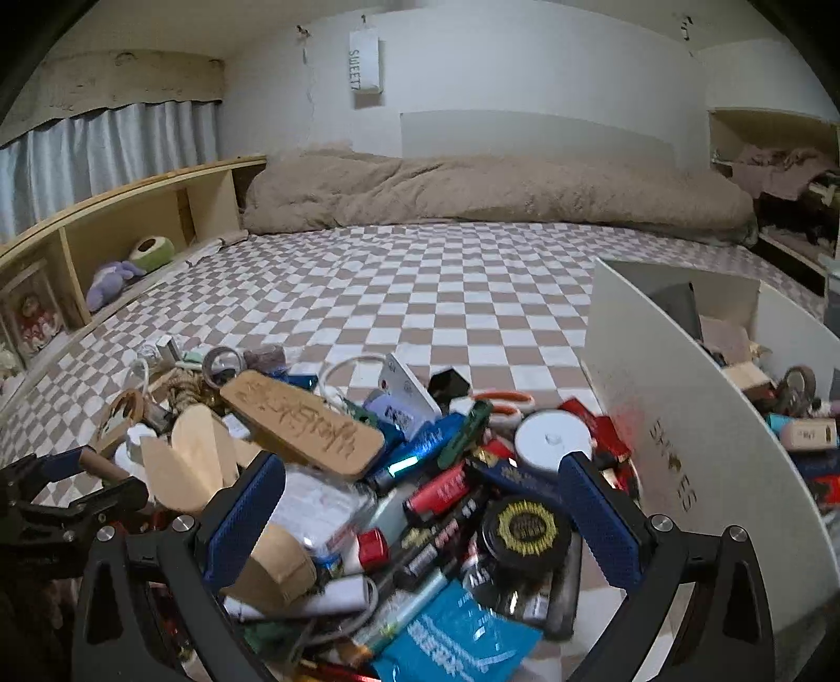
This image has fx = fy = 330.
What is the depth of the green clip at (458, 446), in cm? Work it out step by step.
True span ≈ 5.3 cm
Edges: (442, 470), (488, 402)
Span in pixels = √((488 − 442)² + (470 − 402)²) = 82 px
Depth = focal length × true span / span in pixels = 330 × 5.3 / 82 = 21.3 cm
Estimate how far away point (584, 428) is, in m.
0.19
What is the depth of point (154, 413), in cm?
22.4
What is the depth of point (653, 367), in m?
0.17
